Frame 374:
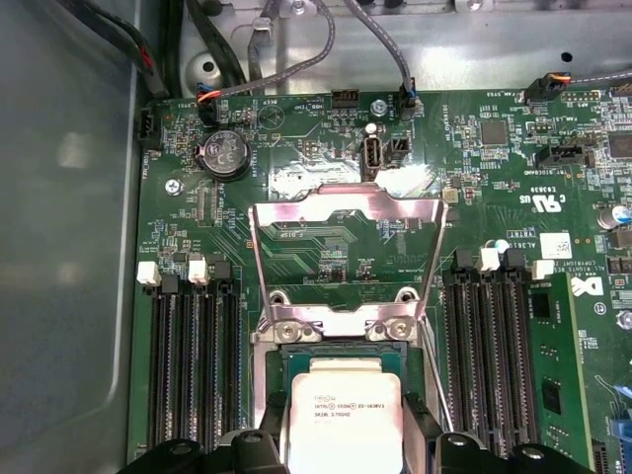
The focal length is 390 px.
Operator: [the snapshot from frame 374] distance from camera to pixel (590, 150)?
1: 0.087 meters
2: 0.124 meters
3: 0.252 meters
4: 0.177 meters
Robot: 4
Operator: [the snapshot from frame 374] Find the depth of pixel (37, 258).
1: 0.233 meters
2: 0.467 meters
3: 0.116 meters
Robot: 3
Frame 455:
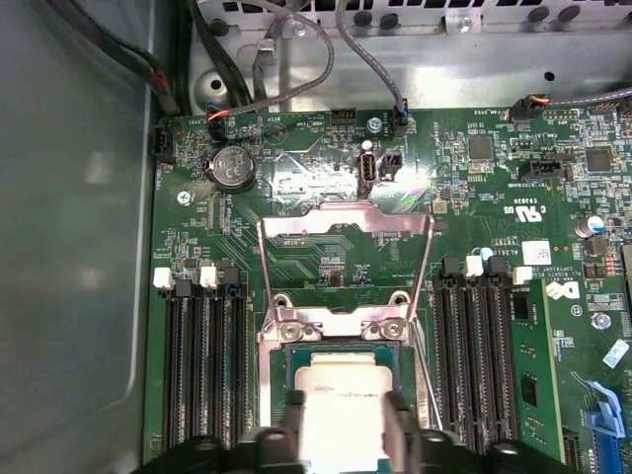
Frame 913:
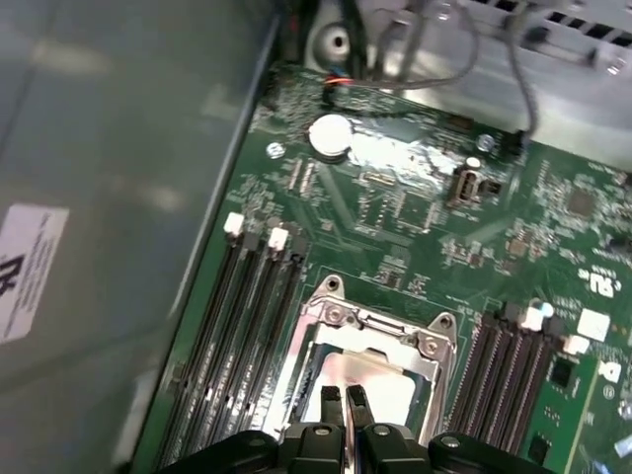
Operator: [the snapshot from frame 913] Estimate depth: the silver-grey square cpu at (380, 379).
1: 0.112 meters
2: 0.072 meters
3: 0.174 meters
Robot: 3
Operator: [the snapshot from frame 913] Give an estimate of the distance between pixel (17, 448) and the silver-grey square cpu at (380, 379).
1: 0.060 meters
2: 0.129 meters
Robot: 2
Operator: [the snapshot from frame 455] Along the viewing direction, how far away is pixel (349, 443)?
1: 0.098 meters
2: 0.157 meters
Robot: 2
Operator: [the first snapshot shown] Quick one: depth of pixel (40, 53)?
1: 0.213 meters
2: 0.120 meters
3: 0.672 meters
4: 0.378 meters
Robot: 2
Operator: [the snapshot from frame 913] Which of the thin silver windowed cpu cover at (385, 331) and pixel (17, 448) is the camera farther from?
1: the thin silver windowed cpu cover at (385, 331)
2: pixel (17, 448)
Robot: 1
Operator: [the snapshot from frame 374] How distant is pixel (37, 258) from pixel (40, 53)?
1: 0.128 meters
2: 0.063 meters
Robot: 2
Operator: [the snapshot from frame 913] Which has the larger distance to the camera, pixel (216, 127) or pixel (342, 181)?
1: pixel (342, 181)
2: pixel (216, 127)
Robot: 1
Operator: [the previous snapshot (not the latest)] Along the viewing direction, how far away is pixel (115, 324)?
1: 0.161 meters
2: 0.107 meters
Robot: 1
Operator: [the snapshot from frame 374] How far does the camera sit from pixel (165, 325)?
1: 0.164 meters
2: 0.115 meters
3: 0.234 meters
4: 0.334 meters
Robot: 1
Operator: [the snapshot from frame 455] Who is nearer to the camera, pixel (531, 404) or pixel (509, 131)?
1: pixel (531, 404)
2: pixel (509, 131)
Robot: 1
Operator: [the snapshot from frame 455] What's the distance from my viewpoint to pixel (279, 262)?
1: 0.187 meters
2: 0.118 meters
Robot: 1
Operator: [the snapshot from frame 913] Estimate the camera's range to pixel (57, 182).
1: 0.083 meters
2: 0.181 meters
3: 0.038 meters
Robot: 1
